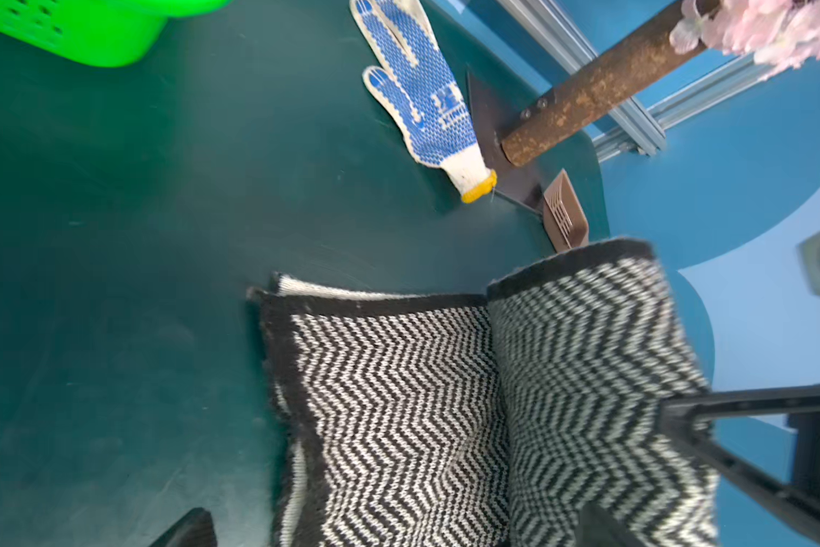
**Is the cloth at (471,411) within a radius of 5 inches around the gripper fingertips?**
no

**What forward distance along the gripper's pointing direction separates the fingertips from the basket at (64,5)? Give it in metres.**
0.127

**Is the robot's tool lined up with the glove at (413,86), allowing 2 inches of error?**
no

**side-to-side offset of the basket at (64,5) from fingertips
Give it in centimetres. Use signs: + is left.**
14.0

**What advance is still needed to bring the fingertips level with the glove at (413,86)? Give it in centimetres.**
33.2

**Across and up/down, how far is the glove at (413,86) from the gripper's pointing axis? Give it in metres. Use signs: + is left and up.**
-0.018, 0.101

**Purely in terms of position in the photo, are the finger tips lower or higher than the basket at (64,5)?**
lower

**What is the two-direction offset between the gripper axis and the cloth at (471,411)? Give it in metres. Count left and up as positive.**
-0.065, -0.130

